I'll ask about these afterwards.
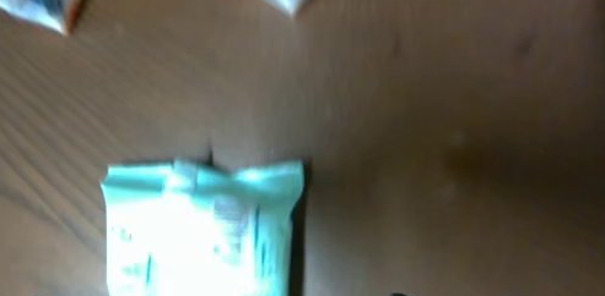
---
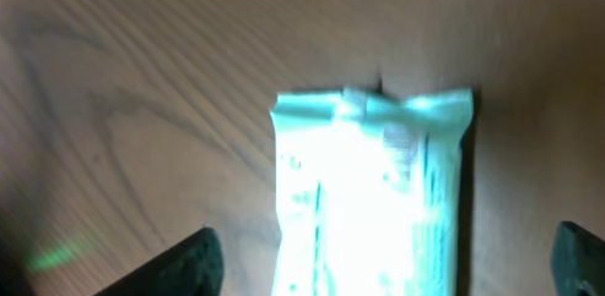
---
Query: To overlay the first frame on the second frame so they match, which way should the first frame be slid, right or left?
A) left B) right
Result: B
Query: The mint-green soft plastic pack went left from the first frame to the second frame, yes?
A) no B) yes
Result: A
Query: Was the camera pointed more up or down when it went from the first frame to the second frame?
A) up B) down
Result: B
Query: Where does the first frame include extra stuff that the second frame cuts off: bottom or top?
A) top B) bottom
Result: A
